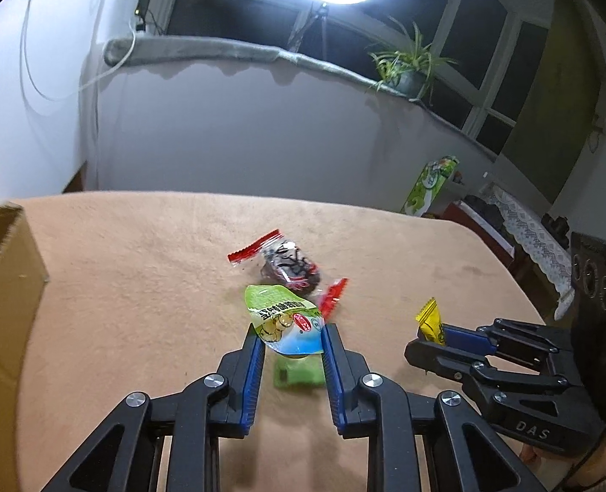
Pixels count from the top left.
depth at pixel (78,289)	140 mm
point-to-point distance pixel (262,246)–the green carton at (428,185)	900 mm
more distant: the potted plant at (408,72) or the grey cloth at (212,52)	the potted plant
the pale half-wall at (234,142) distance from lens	635 mm
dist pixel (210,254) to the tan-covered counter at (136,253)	65 mm
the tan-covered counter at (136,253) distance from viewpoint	185 mm
